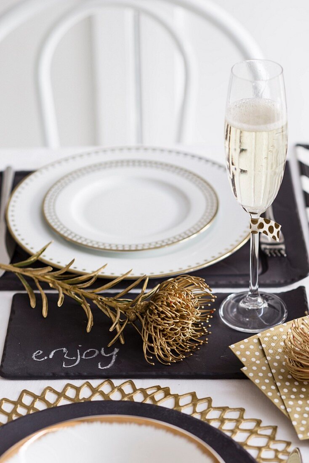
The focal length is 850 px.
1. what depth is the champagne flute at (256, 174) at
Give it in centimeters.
74.2 cm
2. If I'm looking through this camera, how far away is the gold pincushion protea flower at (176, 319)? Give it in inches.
28.0 in
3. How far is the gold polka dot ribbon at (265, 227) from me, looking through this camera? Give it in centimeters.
77.8 cm
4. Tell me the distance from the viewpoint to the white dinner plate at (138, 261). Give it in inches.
33.4 in
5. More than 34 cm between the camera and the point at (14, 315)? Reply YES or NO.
YES
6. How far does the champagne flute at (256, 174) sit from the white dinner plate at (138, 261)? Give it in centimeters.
17.0 cm
